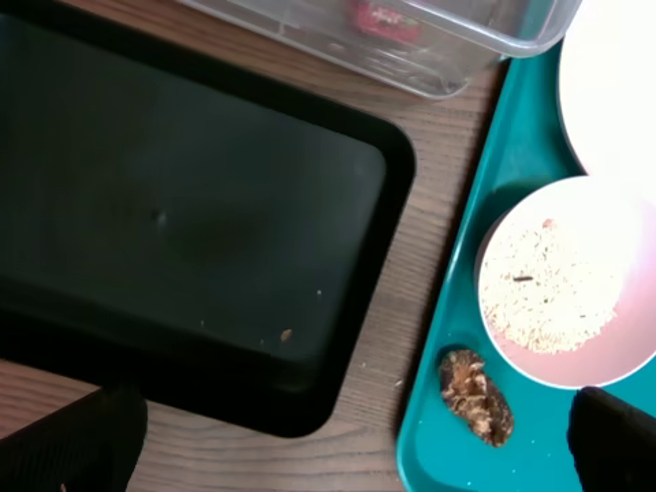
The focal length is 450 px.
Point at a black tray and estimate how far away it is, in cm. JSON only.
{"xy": [161, 212], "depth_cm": 26.8}
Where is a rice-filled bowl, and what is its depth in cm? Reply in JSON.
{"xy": [584, 268], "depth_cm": 27.4}
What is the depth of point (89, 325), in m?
0.273
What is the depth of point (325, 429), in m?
0.295
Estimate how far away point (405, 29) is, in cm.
20.9
